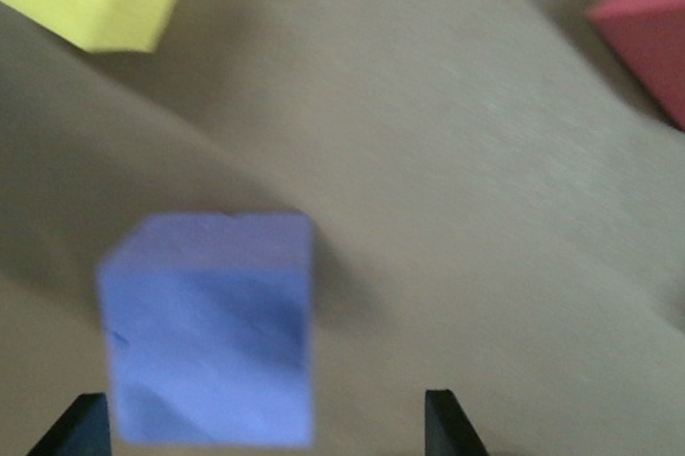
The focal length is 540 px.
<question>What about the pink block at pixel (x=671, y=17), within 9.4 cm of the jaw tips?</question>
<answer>No.</answer>
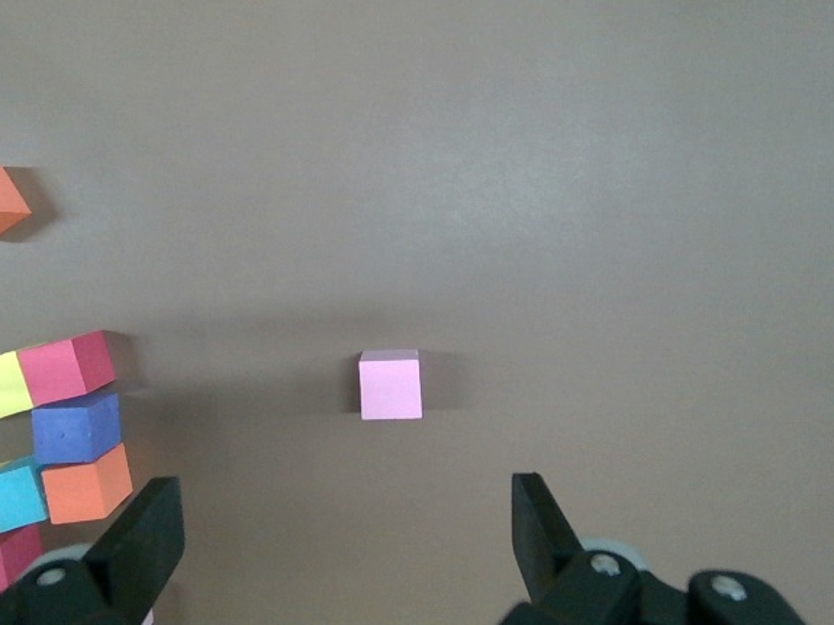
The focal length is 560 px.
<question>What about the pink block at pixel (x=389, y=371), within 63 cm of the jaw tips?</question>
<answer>Yes.</answer>
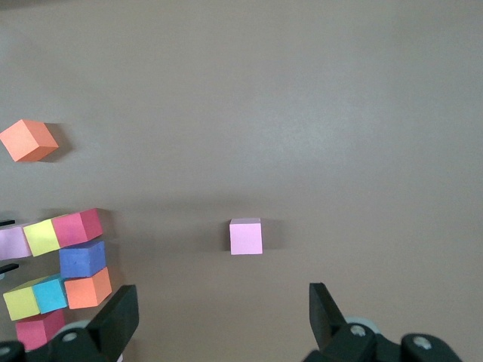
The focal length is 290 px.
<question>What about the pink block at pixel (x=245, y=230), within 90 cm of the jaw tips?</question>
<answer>Yes.</answer>
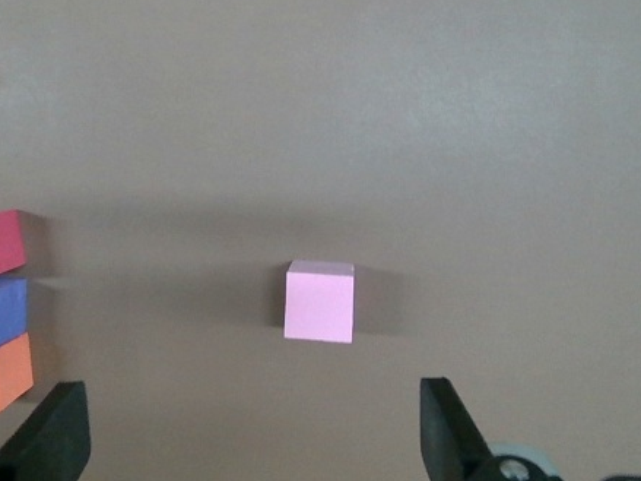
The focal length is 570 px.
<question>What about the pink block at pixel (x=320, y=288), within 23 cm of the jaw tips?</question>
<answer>No.</answer>
